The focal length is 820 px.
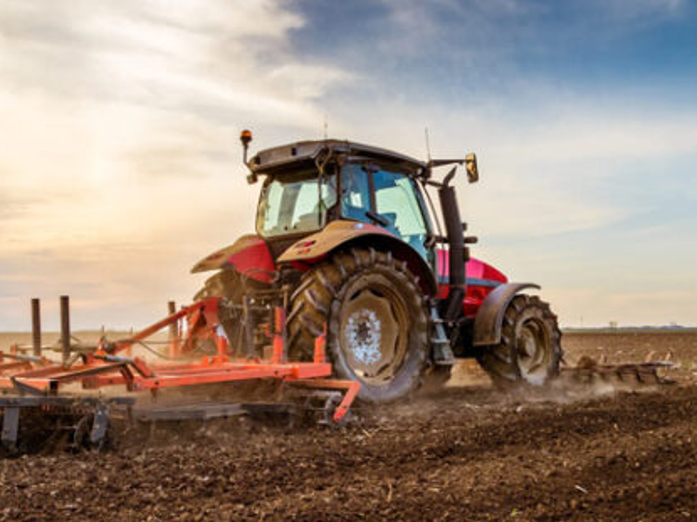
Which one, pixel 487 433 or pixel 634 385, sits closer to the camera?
pixel 487 433

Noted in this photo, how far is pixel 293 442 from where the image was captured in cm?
598

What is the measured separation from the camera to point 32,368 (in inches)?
277

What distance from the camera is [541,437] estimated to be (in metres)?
6.29

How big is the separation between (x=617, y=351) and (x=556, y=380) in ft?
37.3

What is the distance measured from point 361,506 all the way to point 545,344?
6.24 meters

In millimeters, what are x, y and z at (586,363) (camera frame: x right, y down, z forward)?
(3044, 1305, 10438)

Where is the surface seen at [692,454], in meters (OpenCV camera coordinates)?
(2.42, 1.36, 5.78)

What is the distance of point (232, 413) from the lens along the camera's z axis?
6092 mm

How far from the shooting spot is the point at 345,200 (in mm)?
8115

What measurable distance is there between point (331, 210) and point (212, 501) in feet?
13.1

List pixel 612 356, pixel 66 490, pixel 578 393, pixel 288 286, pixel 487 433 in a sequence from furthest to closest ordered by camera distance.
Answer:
pixel 612 356
pixel 578 393
pixel 288 286
pixel 487 433
pixel 66 490

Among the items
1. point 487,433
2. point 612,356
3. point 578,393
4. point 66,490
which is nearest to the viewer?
point 66,490

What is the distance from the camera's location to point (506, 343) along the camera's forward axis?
9.44 m

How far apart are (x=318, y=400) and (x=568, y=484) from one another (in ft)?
7.52

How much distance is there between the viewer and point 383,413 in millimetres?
7329

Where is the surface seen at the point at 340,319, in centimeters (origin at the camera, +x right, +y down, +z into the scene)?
(-7, 52, 725)

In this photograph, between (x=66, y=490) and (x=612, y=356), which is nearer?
(x=66, y=490)

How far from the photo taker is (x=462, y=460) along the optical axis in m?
5.46

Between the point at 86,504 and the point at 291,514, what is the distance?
1.08 m

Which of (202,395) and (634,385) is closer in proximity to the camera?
(202,395)

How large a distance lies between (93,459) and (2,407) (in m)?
0.67

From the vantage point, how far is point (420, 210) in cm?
910
